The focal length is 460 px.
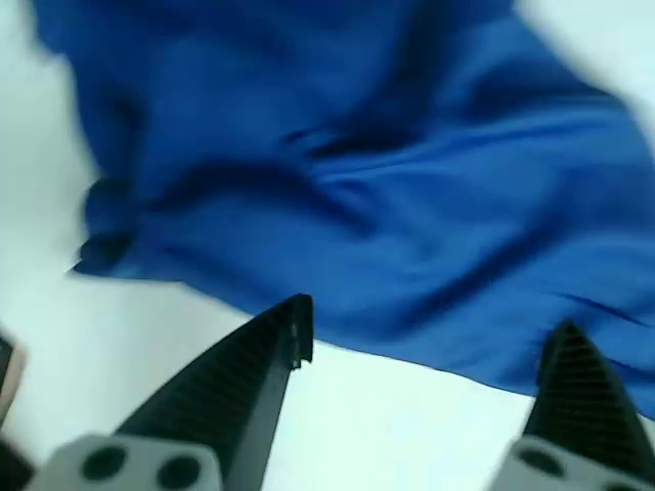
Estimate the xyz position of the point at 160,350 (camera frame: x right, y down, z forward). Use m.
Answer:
(-0.090, 0.053, 0.233)

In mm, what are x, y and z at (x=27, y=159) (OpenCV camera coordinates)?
(-138, -38, 204)

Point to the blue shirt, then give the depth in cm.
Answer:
(338, 184), 20.8 cm

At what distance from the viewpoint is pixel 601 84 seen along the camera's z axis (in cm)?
20.2

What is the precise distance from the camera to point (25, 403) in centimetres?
23.9

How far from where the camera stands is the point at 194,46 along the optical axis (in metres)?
0.189

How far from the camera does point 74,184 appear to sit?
0.208 meters

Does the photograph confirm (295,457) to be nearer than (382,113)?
No

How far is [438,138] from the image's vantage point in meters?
0.199

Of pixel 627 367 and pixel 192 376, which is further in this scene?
pixel 627 367

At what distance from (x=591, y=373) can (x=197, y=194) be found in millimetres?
167

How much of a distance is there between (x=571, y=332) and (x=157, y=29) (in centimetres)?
18.5

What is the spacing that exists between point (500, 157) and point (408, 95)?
0.050 m

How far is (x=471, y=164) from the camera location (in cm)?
20.7

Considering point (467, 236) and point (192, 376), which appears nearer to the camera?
point (192, 376)

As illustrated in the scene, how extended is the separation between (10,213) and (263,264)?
0.382 feet

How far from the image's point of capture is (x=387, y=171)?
0.206m

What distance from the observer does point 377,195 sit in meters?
0.211
